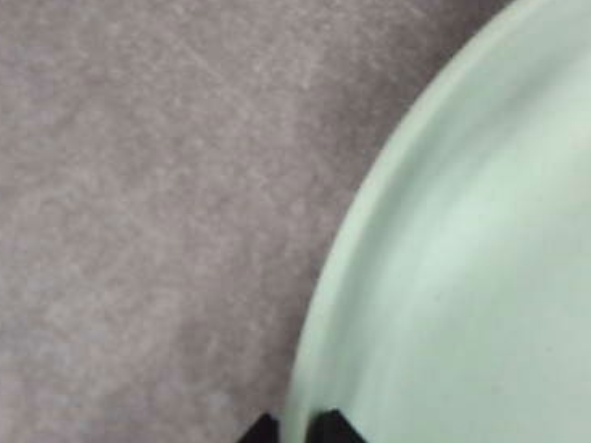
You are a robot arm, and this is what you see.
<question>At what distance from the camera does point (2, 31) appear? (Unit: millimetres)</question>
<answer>About 149 mm</answer>
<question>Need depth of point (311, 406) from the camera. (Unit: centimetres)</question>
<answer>About 11.5 cm</answer>
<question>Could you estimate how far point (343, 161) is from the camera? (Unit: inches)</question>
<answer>About 5.9 in</answer>
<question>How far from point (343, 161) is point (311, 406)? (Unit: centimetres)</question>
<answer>About 5.6 cm</answer>
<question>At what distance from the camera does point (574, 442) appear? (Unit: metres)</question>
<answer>About 0.147 m</answer>
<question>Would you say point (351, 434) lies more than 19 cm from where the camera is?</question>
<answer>No</answer>
